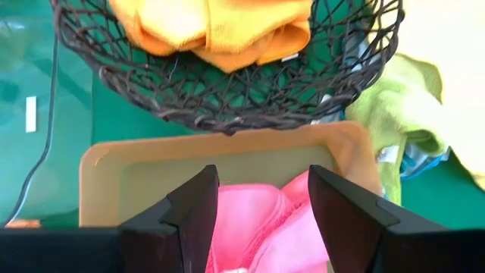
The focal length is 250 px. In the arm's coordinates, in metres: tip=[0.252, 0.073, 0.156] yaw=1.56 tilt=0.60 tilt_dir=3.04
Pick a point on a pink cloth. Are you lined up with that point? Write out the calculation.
Pink cloth: pixel (261, 224)
Spot straight below the gripper: (243, 187)
Gap right in the picture ≈ 0.020 m
Gap up in the picture ≈ -0.038 m
Picture right, in the arm's axes = (cos(yaw), sin(yaw)) = (cos(1.56), sin(1.56)) = (0.011, 1.000)
Picture up, in the arm's axes = (-sin(yaw), cos(yaw)) = (-1.000, 0.011)
Move = gap right × picture right + gap up × picture up = 0.020 × (0.011, 1.000) + (-0.038) × (-1.000, 0.011) = (0.038, 0.020) m
New position = tip + move = (0.252, 0.073) + (0.038, 0.020) = (0.290, 0.093) m
Distance to move = √(0.038² + 0.020²) = 0.043 m
Lined up (within 0.02 m)? 0.043 ≥ 0.02, so no
